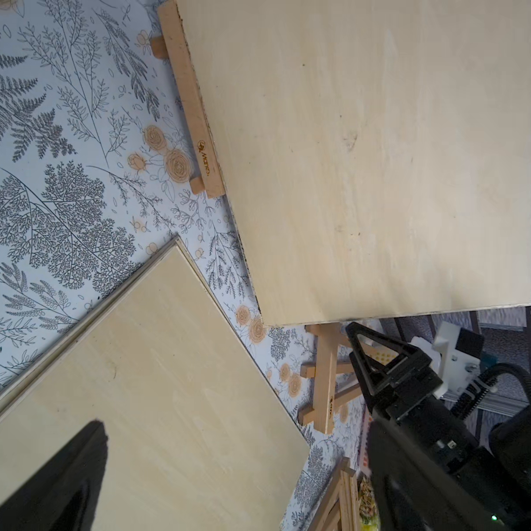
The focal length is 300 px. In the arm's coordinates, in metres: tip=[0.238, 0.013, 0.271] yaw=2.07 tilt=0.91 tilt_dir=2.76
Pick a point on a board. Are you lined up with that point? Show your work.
Board: at (369, 104)
Spot straight below the gripper: (39, 335)
Offset right in the picture: about 0.221 m
Offset up in the picture: about 0.204 m
Picture right, in the arm's axes = (cos(yaw), sin(yaw)) = (cos(2.07), sin(2.07)) = (-0.479, 0.878)
Picture up, in the arm's axes = (-sin(yaw), cos(yaw)) = (-0.878, -0.479)
Move = offset right * picture right + offset up * picture up = 0.221 * (-0.479, 0.878) + 0.204 * (-0.878, -0.479) = (-0.285, 0.096) m
Goal = tip + move = (0.238, 0.013) + (-0.285, 0.096) = (-0.047, 0.109) m
Length of the move = sqrt((-0.285)^2 + 0.096^2) = 0.301 m
Lined up (within 0.02 m)? 0.301 >= 0.02, so no
